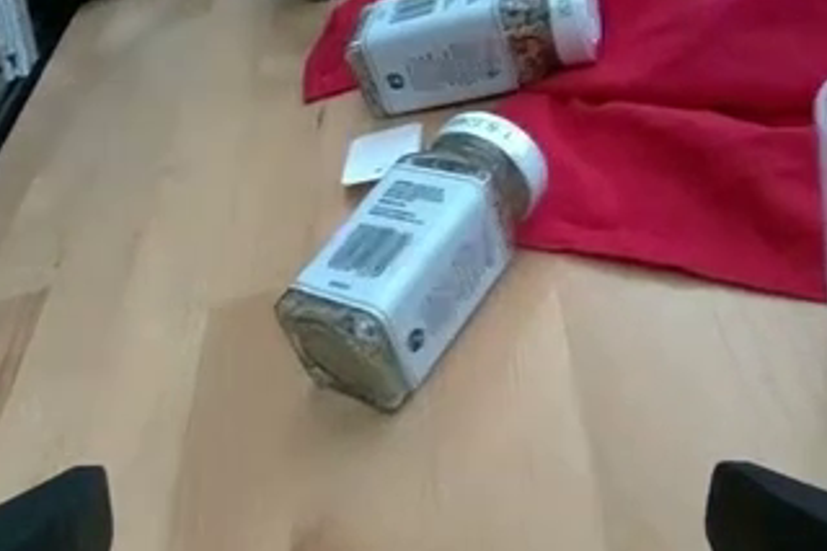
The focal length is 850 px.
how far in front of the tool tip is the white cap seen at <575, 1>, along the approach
about 28.1 cm
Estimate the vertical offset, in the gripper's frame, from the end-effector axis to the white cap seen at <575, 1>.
7.3 cm up
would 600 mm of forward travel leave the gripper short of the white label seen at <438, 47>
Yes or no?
no
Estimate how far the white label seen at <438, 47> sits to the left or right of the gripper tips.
3.6 cm to the right
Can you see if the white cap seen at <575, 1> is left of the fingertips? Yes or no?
no
